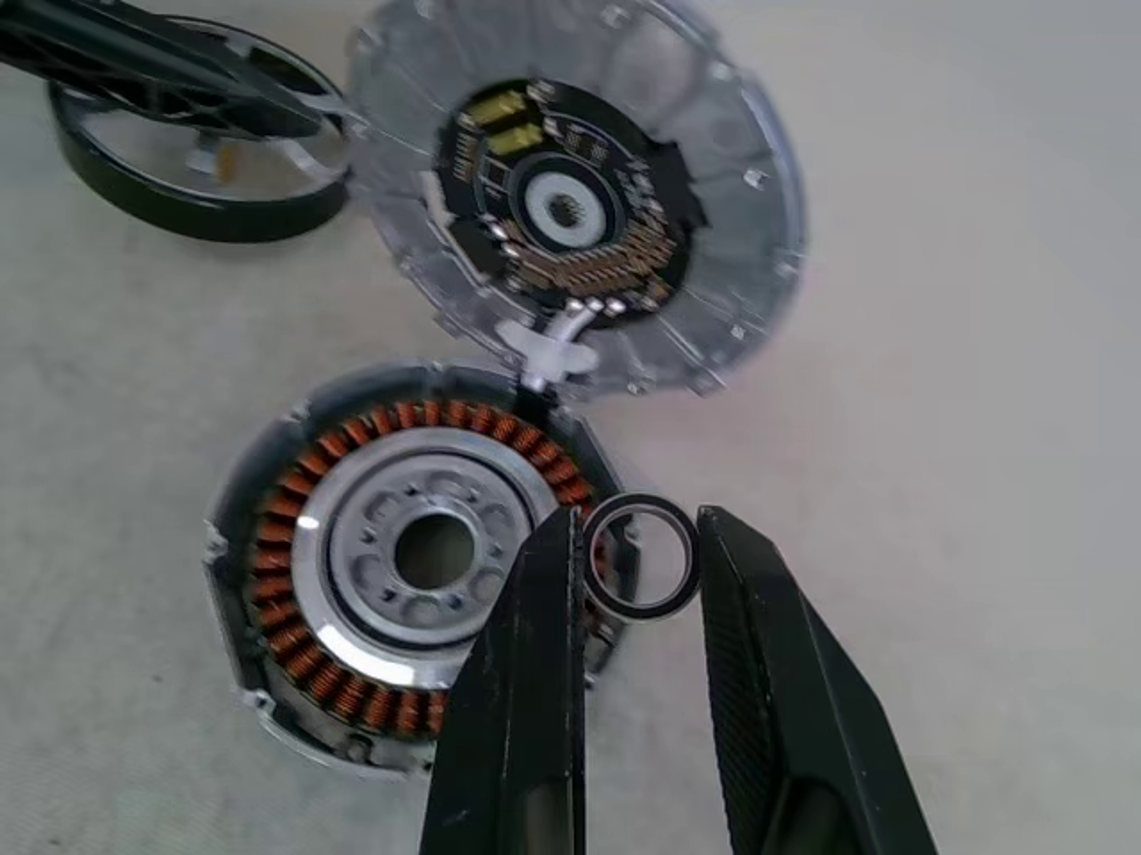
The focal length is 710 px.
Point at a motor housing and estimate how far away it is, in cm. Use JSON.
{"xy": [419, 563], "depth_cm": 14.2}
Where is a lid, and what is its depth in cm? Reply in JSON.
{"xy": [571, 198], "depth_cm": 12.0}
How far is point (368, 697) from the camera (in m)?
0.12
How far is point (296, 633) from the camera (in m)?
0.13
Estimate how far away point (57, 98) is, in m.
0.17
